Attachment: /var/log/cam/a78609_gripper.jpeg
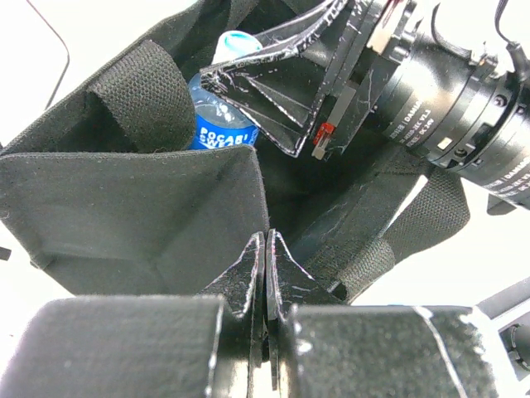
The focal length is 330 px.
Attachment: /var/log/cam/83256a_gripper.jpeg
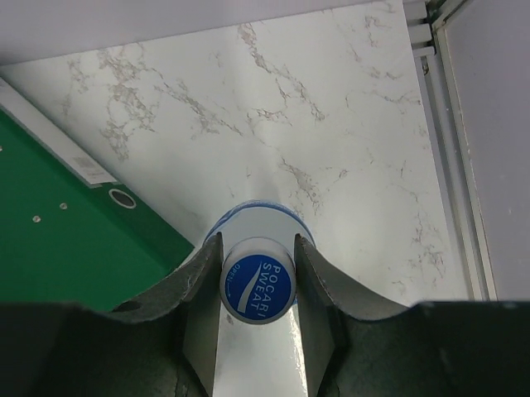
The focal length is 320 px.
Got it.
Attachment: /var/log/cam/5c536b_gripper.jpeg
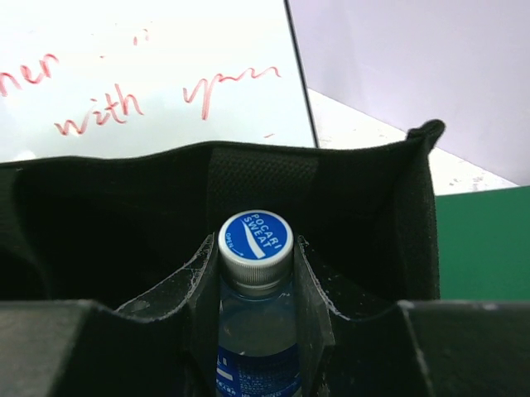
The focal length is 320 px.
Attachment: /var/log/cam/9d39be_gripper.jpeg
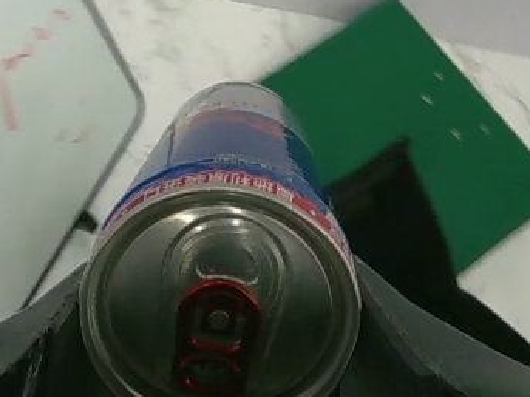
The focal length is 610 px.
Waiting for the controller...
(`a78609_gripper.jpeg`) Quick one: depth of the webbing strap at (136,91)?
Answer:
The depth is 173 millimeters.
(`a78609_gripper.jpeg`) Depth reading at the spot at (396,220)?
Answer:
About 212 millimeters.
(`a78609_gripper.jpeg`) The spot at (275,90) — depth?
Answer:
Around 189 millimeters.
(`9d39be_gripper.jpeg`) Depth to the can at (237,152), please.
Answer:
119 millimeters.
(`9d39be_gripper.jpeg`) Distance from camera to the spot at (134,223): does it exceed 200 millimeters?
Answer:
Nope
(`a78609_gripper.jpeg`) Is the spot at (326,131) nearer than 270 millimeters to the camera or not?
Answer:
Yep
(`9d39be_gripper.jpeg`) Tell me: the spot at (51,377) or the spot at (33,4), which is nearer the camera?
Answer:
The spot at (51,377), by the look of it.
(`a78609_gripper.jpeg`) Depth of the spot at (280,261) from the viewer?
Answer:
I'd estimate 105 millimeters.
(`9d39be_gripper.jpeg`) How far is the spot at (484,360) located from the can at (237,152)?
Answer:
My estimate is 59 millimeters.
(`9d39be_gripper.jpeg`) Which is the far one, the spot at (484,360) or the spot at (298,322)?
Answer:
Probably the spot at (298,322).
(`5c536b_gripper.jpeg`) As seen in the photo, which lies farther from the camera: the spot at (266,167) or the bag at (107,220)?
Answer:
the bag at (107,220)
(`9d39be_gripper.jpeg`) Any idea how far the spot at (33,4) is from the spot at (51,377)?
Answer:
Close to 466 millimeters.
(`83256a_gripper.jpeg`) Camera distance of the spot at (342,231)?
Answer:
384 millimeters, roughly.
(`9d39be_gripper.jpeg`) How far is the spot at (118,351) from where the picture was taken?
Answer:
111 millimeters, roughly.
